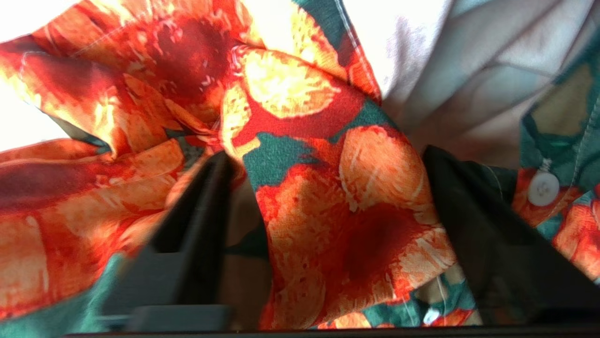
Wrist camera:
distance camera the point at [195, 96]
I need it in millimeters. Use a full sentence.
In camera coordinates, the point at [195, 96] has a depth of 146 millimetres.

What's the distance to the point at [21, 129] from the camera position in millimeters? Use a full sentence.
Seen from the camera, the point at [21, 129] lies at a depth of 135 millimetres.

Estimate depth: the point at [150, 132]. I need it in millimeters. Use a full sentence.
Looking through the camera, the point at [150, 132] is about 139 millimetres away.

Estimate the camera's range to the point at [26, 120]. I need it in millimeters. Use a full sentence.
The point at [26, 120] appears at a camera distance of 135 millimetres.

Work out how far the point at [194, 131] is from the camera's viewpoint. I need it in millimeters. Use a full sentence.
The distance between the lens and the point at [194, 131] is 149 millimetres.

